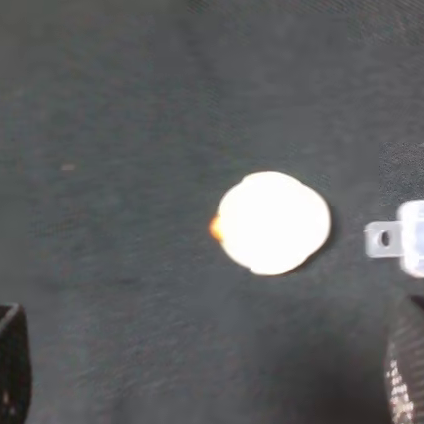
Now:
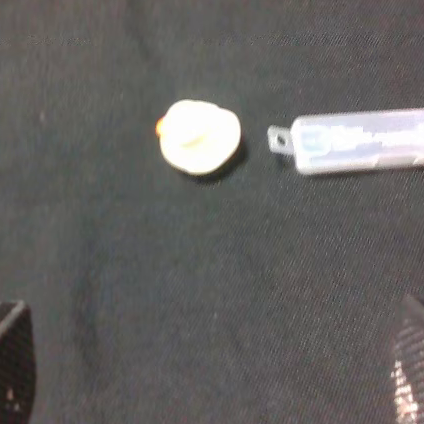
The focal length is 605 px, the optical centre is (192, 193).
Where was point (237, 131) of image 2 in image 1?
[325, 222]
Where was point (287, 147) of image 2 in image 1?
[392, 249]
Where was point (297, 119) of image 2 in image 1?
[413, 204]
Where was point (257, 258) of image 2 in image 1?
[334, 383]
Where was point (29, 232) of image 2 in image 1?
[56, 328]
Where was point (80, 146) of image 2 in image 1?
[119, 212]
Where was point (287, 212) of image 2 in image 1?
[381, 323]
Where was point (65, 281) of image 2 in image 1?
[97, 394]
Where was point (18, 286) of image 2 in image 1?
[44, 396]
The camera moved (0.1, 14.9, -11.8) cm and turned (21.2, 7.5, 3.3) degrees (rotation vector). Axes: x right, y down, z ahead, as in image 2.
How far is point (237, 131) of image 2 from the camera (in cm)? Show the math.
Match in image 1: (325, 222)
Lens distortion: small
Corrected for the turn = (325, 222) rotated by (-21.2, -7.5, -3.3) degrees = (259, 452)
Shift in y = 452 − 131 = 321 px
Pixels from centre = 452 − 193 = 259 px
Depth = (focal length × move down − pixels from centre × move ahead) ÷ shift = (605 × 14.9 − 259 × (-11.8)) ÷ 321 = (9014.5 − (-3056.2)) ÷ 321 = 12070.7 ÷ 321 = 37.6 cm
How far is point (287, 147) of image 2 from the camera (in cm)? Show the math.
Match in image 1: (392, 249)
Lens distortion: small
Corrected for the turn = (392, 249) rotated by (-21.2, -7.5, -3.3) degrees = (333, 477)
Shift in y = 477 − 147 = 330 px
Pixels from centre = 477 − 193 = 284 px
Depth = (focal length × move down − pixels from centre × move ahead) ÷ shift = (605 × 14.9 − 284 × (-11.8)) ÷ 330 = (9014.5 − (-3351.2)) ÷ 330 = 12365.7 ÷ 330 = 37.5 cm
